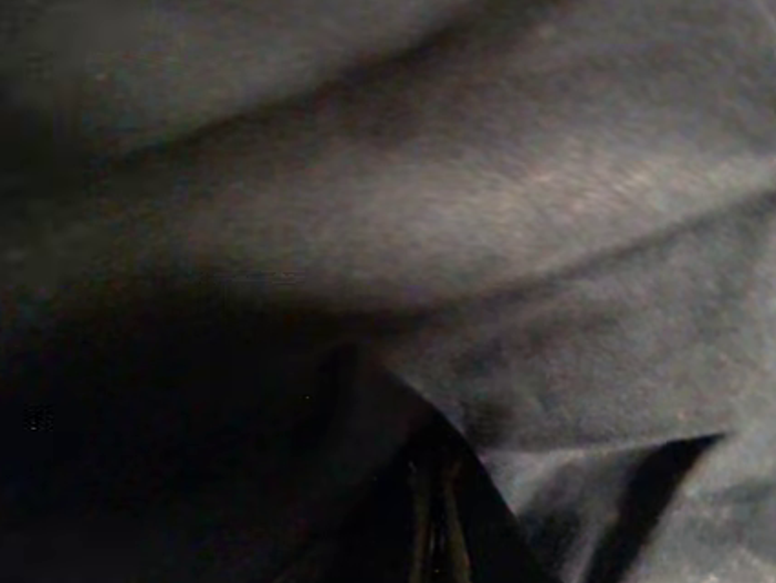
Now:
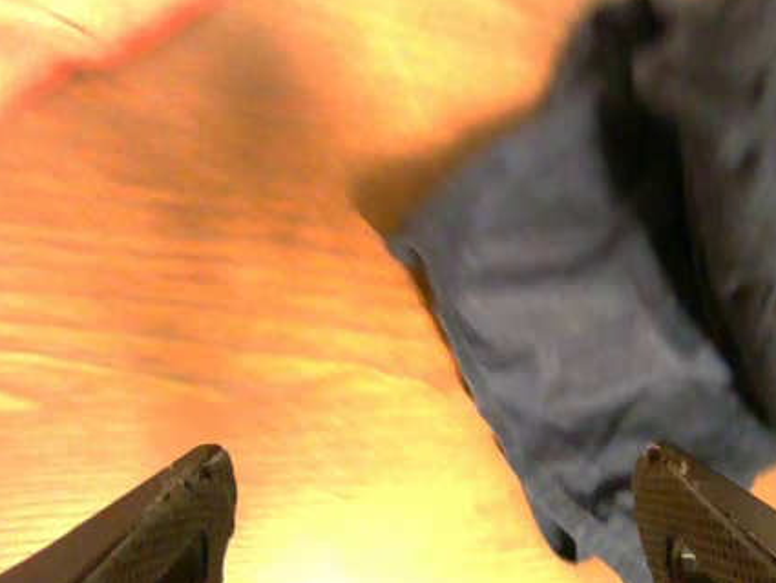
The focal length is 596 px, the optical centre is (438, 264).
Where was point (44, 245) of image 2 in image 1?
out of view
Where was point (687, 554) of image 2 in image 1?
on the gripper
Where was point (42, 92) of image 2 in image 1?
out of view
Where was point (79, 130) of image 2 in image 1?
out of view
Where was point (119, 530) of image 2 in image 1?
on the gripper
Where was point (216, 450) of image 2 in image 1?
on the gripper
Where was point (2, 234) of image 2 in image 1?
out of view
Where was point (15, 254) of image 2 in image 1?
out of view
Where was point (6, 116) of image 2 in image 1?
out of view
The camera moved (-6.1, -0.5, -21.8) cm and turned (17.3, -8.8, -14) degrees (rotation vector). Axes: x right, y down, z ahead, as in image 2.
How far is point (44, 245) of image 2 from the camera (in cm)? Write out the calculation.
In image 1: out of view, so can't triangulate
Depth by eye ≈ 23.8 cm
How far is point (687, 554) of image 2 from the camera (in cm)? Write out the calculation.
In image 1: it moves with the camera, so can't triangulate
Depth by eye ≈ 7.9 cm
